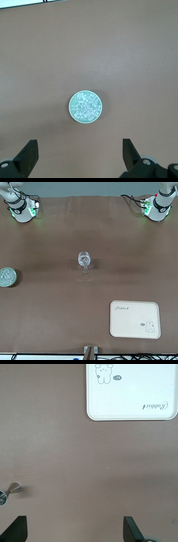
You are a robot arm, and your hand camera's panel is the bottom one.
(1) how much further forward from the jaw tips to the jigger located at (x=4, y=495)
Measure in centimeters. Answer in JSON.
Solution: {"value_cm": 33.4}
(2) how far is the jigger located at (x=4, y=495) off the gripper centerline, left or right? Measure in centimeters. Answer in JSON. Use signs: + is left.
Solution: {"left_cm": 24.1}
